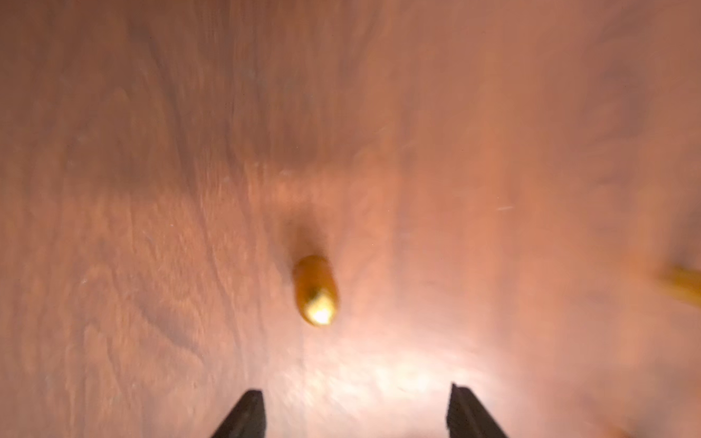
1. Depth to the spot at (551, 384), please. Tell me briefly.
Depth: 20.9 cm.
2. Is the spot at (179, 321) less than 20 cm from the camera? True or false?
true
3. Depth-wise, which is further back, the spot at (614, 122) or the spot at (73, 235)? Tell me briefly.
Farther: the spot at (614, 122)
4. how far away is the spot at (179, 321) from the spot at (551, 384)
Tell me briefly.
Around 20.6 cm.
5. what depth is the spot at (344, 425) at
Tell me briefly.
Depth: 19.1 cm.
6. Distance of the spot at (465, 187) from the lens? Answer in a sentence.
That's 17.9 cm.
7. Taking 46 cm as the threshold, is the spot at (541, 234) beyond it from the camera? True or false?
false
